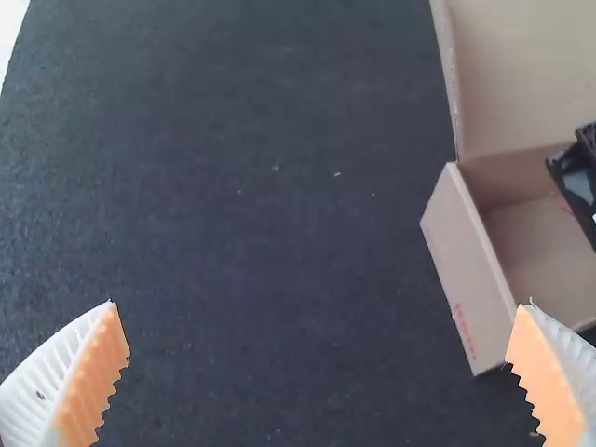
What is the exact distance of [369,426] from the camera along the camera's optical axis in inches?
12.84

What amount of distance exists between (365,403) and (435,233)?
0.430 ft

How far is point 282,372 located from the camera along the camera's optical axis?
1.115ft

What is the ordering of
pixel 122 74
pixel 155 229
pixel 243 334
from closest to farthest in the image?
pixel 243 334
pixel 155 229
pixel 122 74

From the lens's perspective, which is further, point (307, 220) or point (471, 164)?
point (307, 220)

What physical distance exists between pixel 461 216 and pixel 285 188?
0.487ft

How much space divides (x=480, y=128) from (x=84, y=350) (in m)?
0.274

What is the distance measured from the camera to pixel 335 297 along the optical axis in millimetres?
366

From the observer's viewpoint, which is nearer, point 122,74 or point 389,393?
point 389,393

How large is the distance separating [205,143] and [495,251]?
0.831 ft

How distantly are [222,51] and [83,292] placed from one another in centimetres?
26.5

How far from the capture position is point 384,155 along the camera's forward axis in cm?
42.2

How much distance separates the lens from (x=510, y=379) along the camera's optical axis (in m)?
0.343

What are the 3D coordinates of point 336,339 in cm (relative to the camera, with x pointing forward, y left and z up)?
(35.2, -1.1, -7.4)

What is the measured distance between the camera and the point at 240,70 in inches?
18.00

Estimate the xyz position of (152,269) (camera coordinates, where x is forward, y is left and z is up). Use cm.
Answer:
(36.7, 12.6, -2.8)

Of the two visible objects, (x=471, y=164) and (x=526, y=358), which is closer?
(x=526, y=358)

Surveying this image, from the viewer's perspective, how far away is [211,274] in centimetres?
36.8

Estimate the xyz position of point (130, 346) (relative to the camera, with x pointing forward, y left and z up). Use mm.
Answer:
(339, 137, -82)

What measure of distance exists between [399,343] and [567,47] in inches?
9.88

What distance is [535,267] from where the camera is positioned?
0.381 m

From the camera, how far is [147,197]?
39.3cm

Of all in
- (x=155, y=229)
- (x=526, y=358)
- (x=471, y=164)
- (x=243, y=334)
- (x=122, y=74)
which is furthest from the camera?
(x=122, y=74)
